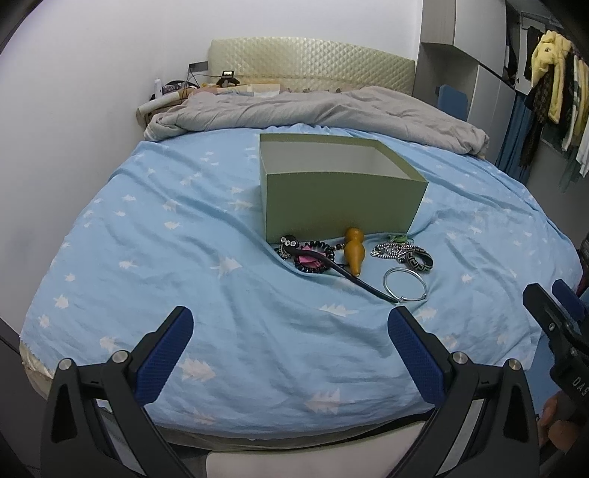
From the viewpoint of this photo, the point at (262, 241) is 12.6 in away.
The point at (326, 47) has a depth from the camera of 52.4 in.
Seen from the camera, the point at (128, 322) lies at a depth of 8.1 in.
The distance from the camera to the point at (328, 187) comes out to 11.3 in.
